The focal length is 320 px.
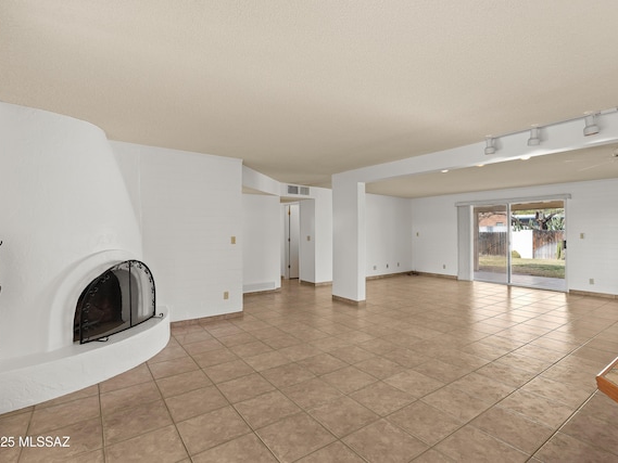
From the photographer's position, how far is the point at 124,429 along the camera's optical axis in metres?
2.26

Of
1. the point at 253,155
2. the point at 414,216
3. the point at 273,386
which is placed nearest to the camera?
the point at 273,386

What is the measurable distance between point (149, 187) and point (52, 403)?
266 cm

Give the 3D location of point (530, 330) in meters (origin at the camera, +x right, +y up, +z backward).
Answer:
(3.04, -1.35, -4.25)

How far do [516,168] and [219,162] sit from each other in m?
4.88

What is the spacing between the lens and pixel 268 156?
488cm

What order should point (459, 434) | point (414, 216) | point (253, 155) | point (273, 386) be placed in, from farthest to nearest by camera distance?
point (414, 216), point (253, 155), point (273, 386), point (459, 434)

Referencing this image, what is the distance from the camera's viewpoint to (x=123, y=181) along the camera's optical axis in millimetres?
3791

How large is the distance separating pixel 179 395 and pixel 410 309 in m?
3.97

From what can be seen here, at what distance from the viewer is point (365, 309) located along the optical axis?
5536mm

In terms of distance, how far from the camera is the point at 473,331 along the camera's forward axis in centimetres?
422

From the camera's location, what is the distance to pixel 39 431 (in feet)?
7.53

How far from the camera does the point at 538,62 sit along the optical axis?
6.86ft

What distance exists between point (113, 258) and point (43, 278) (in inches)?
21.8

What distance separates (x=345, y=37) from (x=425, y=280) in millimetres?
7977

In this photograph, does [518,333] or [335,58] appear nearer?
[335,58]

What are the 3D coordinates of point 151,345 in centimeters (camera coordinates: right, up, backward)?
(-164, -119, -342)

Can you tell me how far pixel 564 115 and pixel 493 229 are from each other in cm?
626

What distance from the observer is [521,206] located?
27.4ft

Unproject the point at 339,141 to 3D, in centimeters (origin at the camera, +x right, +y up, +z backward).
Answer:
(39, 115, -406)

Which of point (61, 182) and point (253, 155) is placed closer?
point (61, 182)

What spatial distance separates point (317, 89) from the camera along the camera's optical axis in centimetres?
257

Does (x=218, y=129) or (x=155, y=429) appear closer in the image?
(x=155, y=429)
